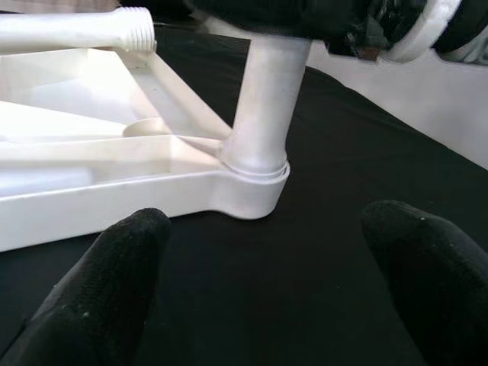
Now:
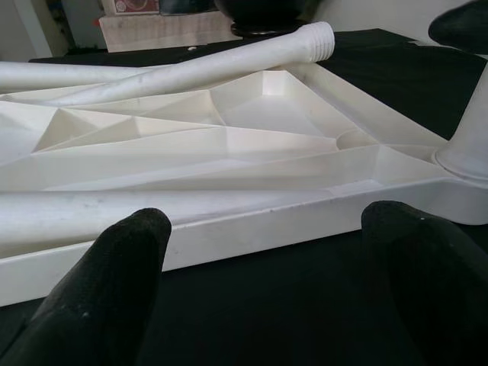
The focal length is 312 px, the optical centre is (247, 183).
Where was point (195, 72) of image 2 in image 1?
out of view
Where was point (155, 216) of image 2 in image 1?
on the gripper
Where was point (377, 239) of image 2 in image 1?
on the gripper
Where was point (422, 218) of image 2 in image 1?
on the gripper
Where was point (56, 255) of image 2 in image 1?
out of view
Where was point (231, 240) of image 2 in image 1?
out of view
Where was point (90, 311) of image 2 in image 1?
on the gripper
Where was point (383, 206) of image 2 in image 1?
on the gripper
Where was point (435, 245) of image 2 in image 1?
on the gripper
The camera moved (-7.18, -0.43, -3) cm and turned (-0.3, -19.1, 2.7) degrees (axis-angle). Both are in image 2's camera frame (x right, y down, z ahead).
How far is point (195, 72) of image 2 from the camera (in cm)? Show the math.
In image 1: out of view, so can't triangulate
Depth ≈ 34.3 cm
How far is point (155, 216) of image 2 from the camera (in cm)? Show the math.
In image 1: it moves with the camera, so can't triangulate
Depth ≈ 9.5 cm
